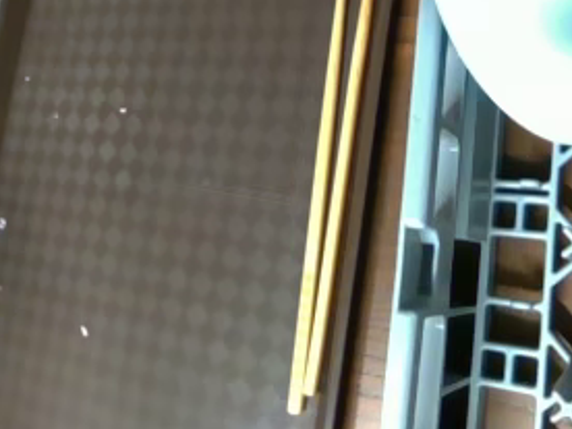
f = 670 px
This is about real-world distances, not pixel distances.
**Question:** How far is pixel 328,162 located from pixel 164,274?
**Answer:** 0.123 meters

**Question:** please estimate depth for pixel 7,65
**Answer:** 0.479 meters

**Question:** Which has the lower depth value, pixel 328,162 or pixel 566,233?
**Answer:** Pixel 566,233

